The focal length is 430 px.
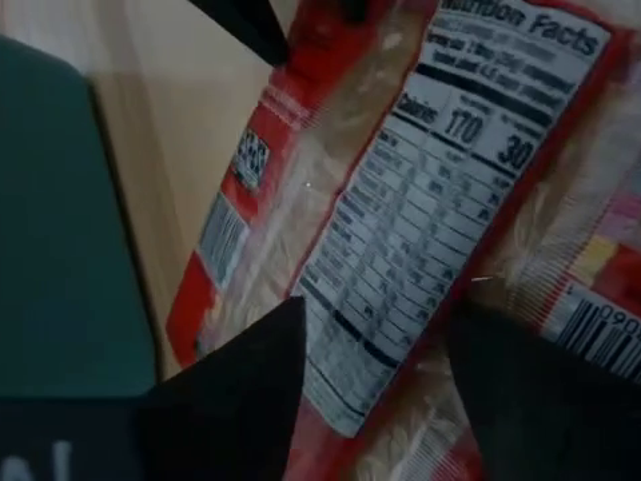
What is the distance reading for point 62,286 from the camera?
0.20 meters

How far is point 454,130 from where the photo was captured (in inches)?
4.14

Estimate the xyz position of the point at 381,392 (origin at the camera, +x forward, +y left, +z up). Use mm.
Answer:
(118, -17, -42)

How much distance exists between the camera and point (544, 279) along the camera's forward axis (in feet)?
0.31

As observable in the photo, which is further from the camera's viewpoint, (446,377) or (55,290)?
(55,290)

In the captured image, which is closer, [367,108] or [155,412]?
[155,412]

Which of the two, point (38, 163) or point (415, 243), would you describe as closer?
point (415, 243)

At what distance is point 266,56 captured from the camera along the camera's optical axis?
0.495 ft

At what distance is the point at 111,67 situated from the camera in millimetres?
241

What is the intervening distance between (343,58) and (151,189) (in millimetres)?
124

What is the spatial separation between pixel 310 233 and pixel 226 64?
82 millimetres

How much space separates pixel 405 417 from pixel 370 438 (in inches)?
0.55

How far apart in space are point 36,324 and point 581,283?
7.98 inches

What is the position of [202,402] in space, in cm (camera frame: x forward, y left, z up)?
(5.9, 1.6, -2.2)

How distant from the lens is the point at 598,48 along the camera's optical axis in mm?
86

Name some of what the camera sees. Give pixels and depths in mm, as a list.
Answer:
- nutrition label (410,227): 112 mm

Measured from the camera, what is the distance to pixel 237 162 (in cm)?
17.0

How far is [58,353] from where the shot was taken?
7.50 inches
